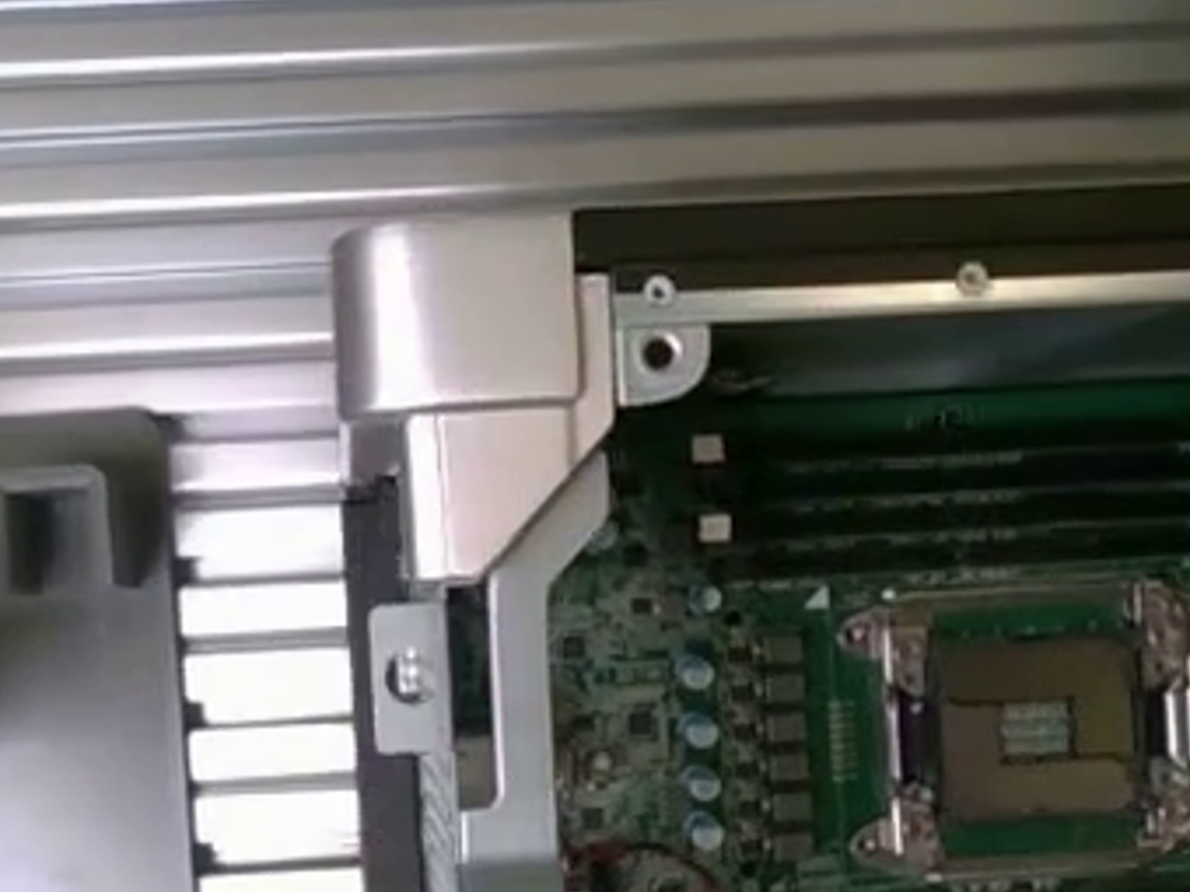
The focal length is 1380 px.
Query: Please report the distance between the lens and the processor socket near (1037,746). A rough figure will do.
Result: 0.37 metres, roughly.
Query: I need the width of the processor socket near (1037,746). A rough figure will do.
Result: Somewhere near 0.08 metres.
